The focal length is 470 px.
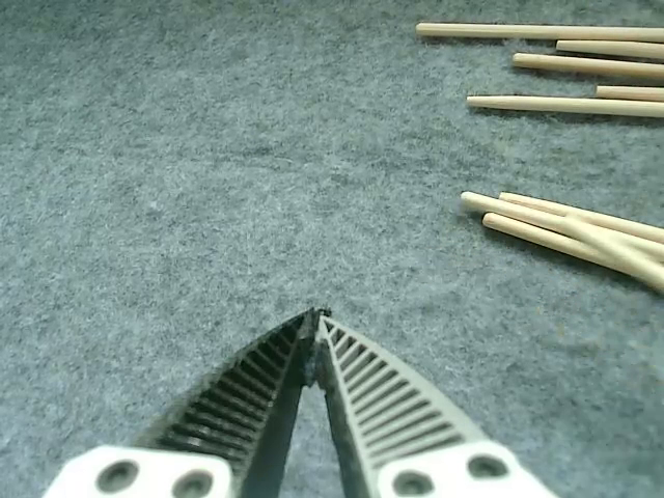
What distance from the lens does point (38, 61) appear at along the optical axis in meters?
0.298

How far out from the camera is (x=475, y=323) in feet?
0.537

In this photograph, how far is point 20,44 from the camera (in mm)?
314

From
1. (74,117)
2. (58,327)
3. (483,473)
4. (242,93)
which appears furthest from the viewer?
(74,117)

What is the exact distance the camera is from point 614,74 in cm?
19.0

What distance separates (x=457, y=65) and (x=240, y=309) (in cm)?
14.6

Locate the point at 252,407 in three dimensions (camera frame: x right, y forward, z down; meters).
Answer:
(-0.016, 0.093, 0.031)

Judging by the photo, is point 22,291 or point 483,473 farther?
point 22,291

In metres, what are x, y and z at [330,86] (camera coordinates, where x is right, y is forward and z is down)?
(-0.001, 0.228, -0.079)

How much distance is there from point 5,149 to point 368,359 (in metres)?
0.263

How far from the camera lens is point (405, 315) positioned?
17.0 centimetres

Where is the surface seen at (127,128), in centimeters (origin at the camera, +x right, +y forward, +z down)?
(-10.9, 25.0, -6.5)

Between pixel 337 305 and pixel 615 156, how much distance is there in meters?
0.119

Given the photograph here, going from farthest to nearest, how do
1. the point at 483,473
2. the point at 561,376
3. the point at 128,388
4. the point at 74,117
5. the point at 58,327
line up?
the point at 74,117, the point at 58,327, the point at 128,388, the point at 561,376, the point at 483,473

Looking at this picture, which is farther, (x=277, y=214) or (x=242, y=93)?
(x=242, y=93)

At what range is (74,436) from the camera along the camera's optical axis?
18.2cm

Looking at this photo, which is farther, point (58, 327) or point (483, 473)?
point (58, 327)

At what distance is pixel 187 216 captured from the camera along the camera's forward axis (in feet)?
0.705

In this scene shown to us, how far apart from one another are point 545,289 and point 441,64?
11.5 centimetres

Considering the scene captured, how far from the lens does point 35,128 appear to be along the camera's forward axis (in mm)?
269

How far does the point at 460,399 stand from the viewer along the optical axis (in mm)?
154

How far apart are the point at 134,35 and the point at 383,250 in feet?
0.709
